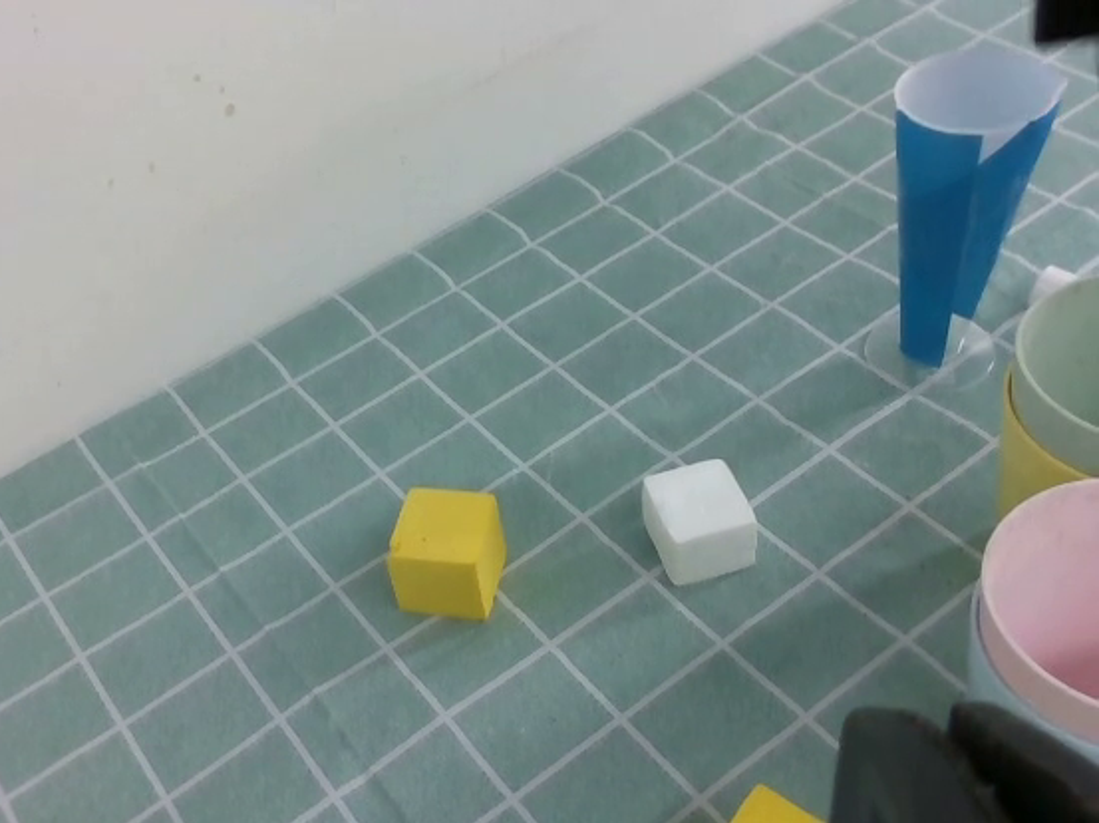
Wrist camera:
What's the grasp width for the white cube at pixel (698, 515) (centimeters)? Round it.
4 centimeters or so.
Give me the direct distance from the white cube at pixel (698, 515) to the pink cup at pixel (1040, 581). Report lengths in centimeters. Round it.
Estimated: 13 centimeters.
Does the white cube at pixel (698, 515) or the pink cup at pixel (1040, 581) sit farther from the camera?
The farther one is the white cube.
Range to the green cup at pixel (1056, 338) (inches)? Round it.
That's 16 inches.
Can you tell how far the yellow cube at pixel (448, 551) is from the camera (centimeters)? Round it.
It's 45 centimeters away.
